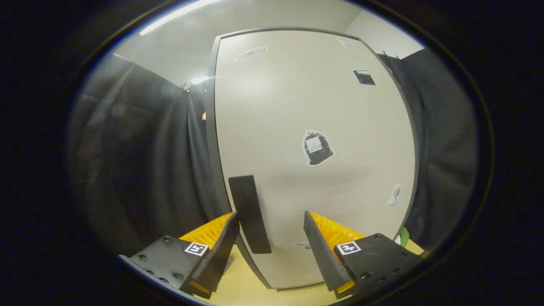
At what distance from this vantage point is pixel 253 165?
170mm

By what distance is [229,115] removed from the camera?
0.170 metres

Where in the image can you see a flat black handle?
(249, 214)

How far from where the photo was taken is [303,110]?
0.172m

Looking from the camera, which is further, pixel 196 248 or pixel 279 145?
pixel 279 145

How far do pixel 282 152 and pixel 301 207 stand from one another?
3.38 inches

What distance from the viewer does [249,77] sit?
17.2 centimetres

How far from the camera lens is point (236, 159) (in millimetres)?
170

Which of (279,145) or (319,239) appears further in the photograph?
(279,145)

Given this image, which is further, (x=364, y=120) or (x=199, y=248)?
(x=364, y=120)

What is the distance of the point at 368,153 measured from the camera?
6.90 inches

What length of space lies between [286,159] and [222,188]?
9.4cm

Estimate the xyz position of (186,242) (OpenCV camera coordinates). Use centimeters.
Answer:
(-6.3, 6.8, 6.6)

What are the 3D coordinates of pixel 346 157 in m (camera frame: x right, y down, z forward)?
(0.096, -0.002, 0.173)

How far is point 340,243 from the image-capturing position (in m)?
0.077

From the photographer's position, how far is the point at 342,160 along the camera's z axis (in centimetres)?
17.3

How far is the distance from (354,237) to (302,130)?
148 mm

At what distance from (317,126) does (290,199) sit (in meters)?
0.113
